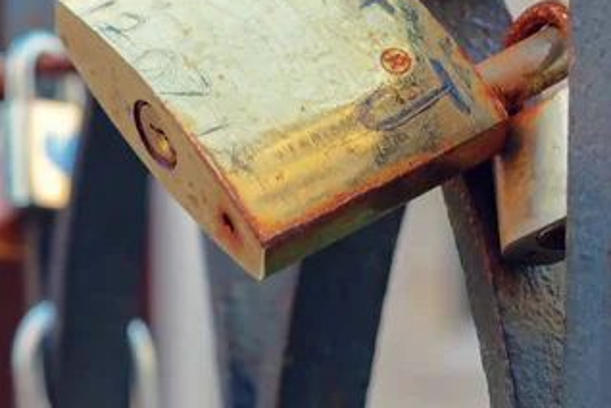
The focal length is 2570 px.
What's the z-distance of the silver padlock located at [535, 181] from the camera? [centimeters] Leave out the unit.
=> 43.5
